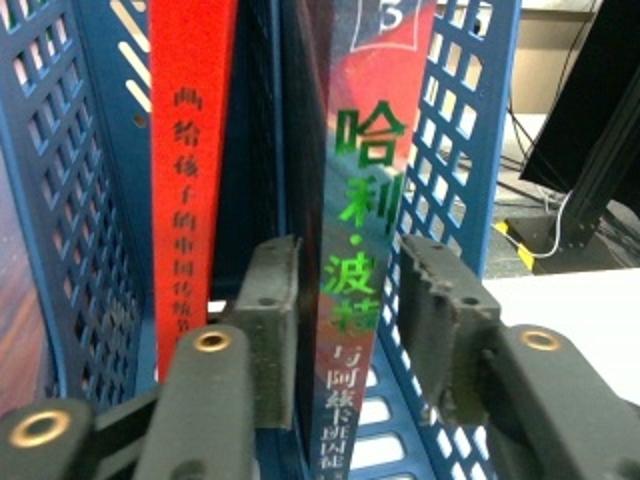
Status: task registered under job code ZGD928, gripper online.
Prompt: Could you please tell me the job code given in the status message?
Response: ZGD928

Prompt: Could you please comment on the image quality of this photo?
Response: The photo is well lit but slightly soft and grainy.

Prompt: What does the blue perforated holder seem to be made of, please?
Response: It seems to be plastic.

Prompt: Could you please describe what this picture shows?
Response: A dark gripper is positioned around a book with green and white Chinese lettering on its spine, next to a red book in a blue perforated holder.

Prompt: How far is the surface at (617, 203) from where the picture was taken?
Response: Seen from the camera, the surface at (617, 203) lies at a depth of 55.9 inches.

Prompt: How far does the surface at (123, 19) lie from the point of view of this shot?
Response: The camera is separated from the surface at (123, 19) by 8.3 inches.

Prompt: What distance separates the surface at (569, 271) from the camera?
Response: The camera is separated from the surface at (569, 271) by 53.2 inches.

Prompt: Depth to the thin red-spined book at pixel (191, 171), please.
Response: The thin red-spined book at pixel (191, 171) has a depth from the camera of 2.7 inches.

